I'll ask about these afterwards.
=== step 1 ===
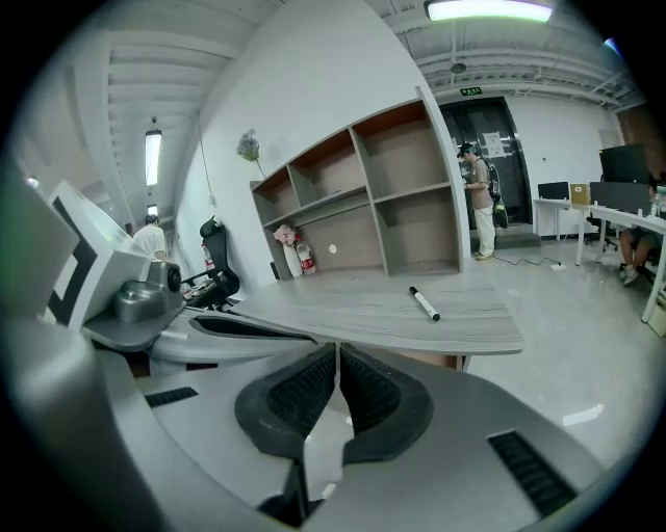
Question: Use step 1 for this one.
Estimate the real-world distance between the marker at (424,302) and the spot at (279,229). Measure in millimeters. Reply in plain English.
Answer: The distance of the marker at (424,302) from the spot at (279,229) is about 756 mm.

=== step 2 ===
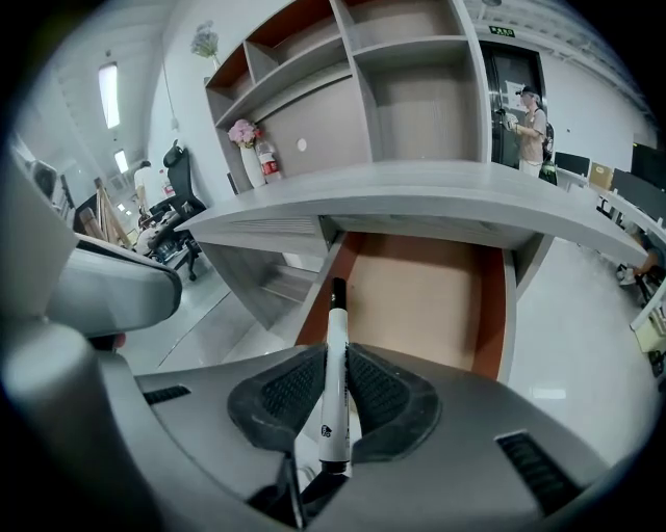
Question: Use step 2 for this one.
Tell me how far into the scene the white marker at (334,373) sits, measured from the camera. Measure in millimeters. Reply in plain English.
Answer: Seen from the camera, the white marker at (334,373) lies at a depth of 101 mm.

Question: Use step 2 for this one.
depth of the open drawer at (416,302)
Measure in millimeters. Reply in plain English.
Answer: From where the picture was taken, the open drawer at (416,302) is about 169 mm away.

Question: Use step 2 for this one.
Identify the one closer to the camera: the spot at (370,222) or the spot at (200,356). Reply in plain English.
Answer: For the spot at (370,222) versus the spot at (200,356), closer to the camera is the spot at (370,222).

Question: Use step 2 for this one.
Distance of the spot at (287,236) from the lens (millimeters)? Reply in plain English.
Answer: The spot at (287,236) sits 203 mm from the camera.

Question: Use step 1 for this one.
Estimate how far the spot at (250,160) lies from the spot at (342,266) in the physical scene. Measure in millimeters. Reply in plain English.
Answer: The Euclidean distance from the spot at (342,266) to the spot at (250,160) measures 784 mm.

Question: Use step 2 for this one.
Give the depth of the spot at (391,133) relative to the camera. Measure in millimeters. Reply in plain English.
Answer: The spot at (391,133) sits 352 mm from the camera.

